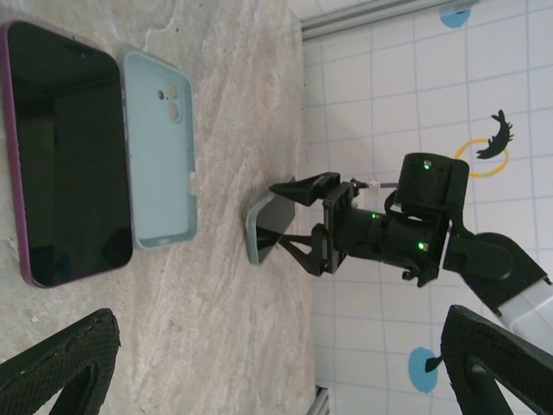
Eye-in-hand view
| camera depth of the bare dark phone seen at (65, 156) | 0.199 meters |
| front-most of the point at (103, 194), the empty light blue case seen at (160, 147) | the point at (103, 194) |
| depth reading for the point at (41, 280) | 0.186 meters |
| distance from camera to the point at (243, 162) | 0.411 meters |
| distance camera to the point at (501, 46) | 0.563 meters |
